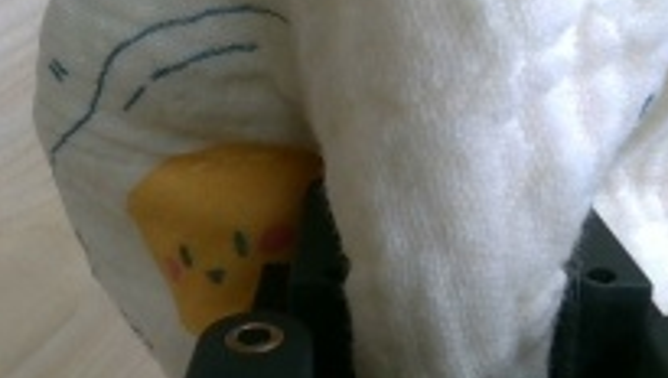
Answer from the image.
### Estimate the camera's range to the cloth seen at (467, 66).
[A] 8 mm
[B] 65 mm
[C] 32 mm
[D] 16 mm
[B] 65 mm

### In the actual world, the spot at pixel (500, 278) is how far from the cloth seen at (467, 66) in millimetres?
21 mm.

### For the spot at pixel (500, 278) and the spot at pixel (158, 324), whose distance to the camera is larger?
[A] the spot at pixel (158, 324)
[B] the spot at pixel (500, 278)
[A] the spot at pixel (158, 324)

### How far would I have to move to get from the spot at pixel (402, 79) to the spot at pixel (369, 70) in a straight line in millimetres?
4 mm.

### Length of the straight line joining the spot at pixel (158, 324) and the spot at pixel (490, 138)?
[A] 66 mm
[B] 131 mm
[A] 66 mm

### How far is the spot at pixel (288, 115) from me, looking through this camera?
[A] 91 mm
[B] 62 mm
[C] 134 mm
[A] 91 mm

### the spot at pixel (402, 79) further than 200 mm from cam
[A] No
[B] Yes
[A] No

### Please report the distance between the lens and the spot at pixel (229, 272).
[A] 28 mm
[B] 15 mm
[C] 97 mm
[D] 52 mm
[C] 97 mm

